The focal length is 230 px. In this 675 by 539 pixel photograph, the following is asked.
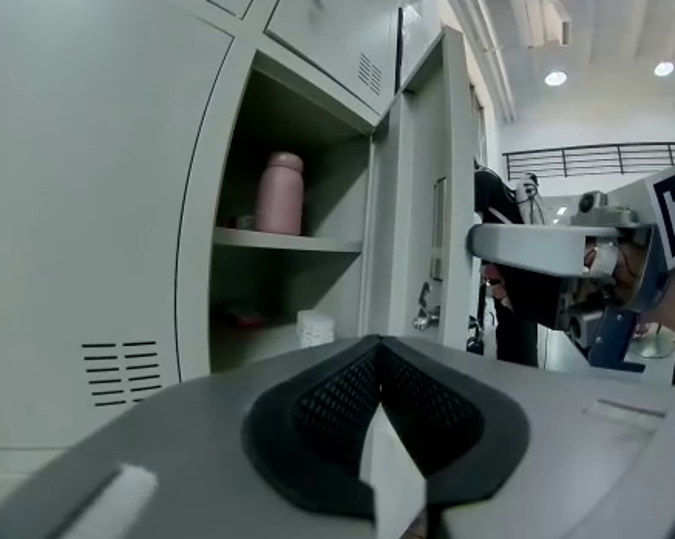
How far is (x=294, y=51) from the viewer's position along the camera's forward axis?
0.232m

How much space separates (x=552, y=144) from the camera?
3.698 meters

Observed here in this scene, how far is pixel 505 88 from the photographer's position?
3.544 meters

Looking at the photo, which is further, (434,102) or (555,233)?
(434,102)

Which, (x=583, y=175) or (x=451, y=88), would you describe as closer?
(x=451, y=88)

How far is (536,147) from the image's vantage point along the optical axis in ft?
13.213

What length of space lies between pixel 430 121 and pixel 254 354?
456 mm

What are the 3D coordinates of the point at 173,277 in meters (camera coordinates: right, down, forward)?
(-0.149, 0.011, 0.200)

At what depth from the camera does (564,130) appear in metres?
3.359

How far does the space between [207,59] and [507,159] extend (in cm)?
705.8

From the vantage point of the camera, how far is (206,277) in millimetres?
222

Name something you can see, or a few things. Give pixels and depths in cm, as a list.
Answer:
- pink bottle (280,193): 35.8 cm
- shelf (280,240): 33.3 cm

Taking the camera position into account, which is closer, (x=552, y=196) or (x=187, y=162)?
(x=187, y=162)

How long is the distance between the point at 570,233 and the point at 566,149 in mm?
6867

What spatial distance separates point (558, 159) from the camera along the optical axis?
12.255 ft

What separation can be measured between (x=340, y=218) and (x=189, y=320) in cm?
35.5

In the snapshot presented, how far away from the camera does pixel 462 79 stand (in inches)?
5.53

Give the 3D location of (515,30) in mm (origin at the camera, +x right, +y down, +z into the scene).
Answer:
(3232, -4501, 2150)
